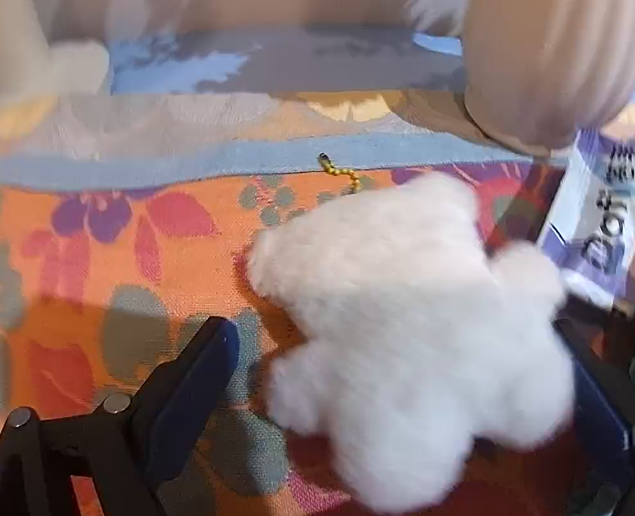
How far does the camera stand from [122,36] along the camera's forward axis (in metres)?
0.240

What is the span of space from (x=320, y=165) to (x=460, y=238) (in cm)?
7.3

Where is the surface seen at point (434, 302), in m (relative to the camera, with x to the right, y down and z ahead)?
(0.026, 0.010, 0.086)

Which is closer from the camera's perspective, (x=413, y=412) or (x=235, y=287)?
(x=413, y=412)

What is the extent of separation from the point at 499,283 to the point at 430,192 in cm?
3.7

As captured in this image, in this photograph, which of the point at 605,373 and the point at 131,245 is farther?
the point at 131,245

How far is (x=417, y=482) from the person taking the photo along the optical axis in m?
0.070

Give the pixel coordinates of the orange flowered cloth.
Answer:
(38, 284)

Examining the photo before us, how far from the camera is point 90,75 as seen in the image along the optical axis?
0.617 feet

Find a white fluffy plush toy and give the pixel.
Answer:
(410, 329)

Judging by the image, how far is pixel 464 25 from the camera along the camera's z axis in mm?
146

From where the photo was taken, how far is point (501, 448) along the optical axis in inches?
3.82

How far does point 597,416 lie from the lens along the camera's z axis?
0.066m

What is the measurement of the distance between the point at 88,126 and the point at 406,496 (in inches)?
7.74

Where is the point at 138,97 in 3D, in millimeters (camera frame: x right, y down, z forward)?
(-96, -79, 178)

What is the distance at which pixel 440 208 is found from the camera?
4.17 inches

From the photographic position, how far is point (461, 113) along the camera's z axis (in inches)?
7.04

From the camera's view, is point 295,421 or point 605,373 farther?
point 295,421

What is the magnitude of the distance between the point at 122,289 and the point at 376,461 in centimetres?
9.8
